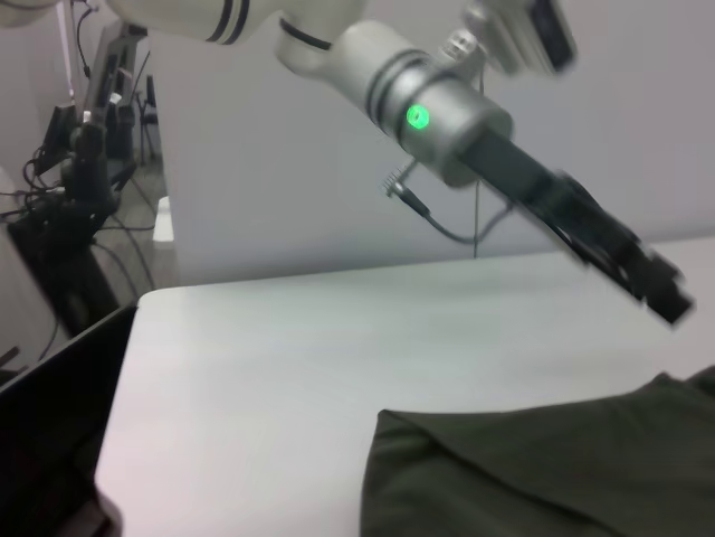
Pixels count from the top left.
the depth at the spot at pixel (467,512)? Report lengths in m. The depth is 0.419 m.
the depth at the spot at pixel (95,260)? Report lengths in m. The depth is 1.897 m.
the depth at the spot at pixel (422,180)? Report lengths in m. The depth is 0.879 m.
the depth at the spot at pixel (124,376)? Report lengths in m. The depth is 0.624 m.
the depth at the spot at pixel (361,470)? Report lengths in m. The depth is 0.479 m.
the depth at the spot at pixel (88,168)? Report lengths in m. The depth is 1.488 m.
